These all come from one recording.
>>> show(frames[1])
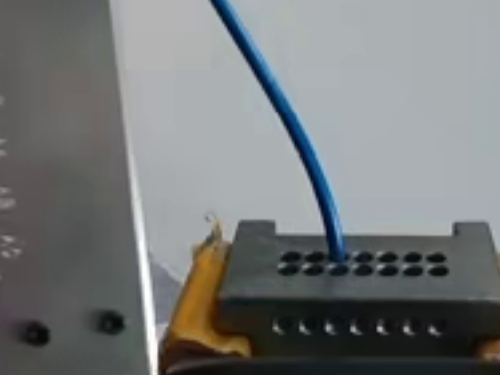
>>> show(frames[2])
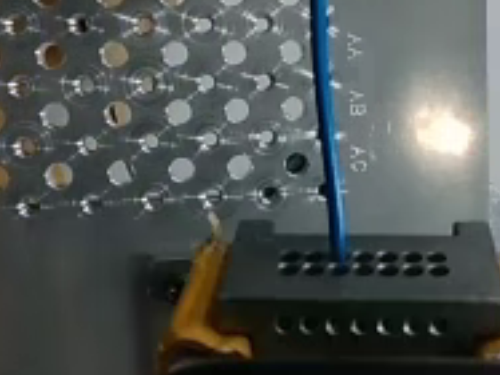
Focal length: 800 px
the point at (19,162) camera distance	28 cm
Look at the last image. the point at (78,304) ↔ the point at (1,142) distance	6 cm
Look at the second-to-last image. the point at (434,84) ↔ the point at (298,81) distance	7 cm
